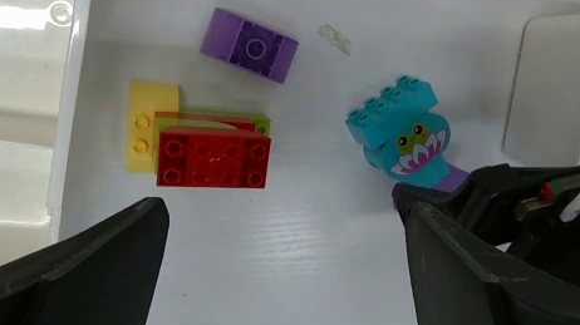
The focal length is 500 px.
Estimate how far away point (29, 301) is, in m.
0.078
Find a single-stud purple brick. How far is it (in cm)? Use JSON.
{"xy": [237, 39], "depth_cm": 32.4}
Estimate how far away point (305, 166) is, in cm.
38.7
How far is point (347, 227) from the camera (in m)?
0.415
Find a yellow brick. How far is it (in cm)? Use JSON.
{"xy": [151, 98], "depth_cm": 32.1}
